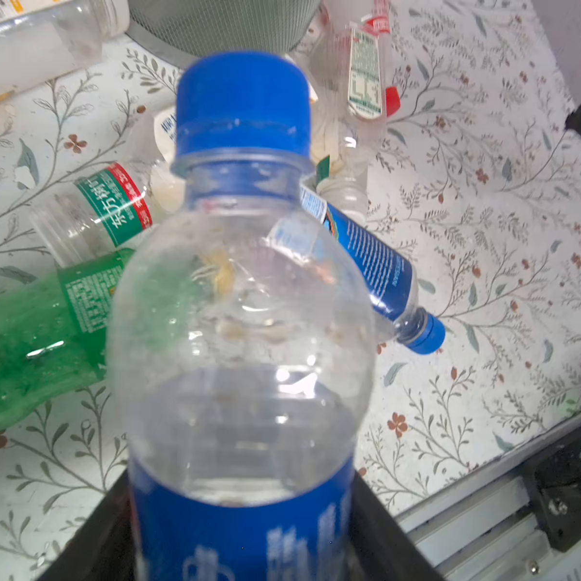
**Question:** Edge to edge, how wide is the blue cap at 241,98? Round it.
**Answer:** Side to side, the width of the blue cap at 241,98 is about 2 cm.

**Question:** Tell me which of the green bottle at 9,349 and the blue cap at 241,98 sits nearer to the lens.
**Answer:** In this photo, of the green bottle at 9,349 and the blue cap at 241,98, the one closer to the camera is the blue cap.

**Question:** Length of the blue cap at 241,98 (longest side)? Round it.
**Answer:** Taking its longest dimension, the blue cap at 241,98 measures about 3 cm.

